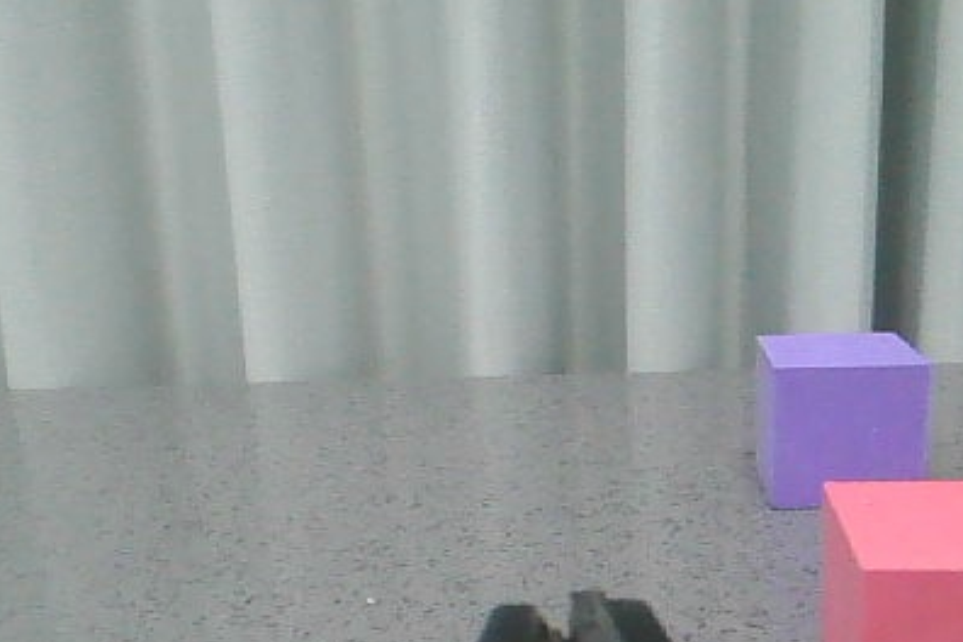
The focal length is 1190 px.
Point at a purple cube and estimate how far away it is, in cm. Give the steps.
Position in the image: (840, 397)
Edge pixels: (759, 420), (927, 420)
Size in the image = 927 - 759 = 168 px
Real size ≈ 6.6 cm
Depth = focal length · real size / size in the image = 1190 · 6.6 / 168 = 46.8 cm
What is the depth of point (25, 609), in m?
0.419
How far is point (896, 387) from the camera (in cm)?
47.1
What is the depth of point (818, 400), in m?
0.473
